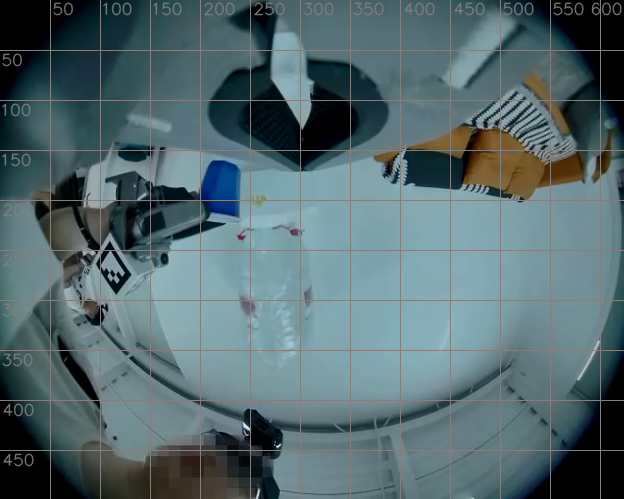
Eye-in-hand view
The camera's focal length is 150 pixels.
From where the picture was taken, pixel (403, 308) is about 29.7 in away.
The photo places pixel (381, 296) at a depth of 29.8 in.
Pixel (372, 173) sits 27.9 in from the camera.
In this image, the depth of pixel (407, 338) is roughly 30.2 in.
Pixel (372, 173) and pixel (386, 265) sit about 19.8 in from each other.
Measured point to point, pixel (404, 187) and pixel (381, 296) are 24.5 in apart.
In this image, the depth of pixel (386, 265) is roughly 29.2 in.
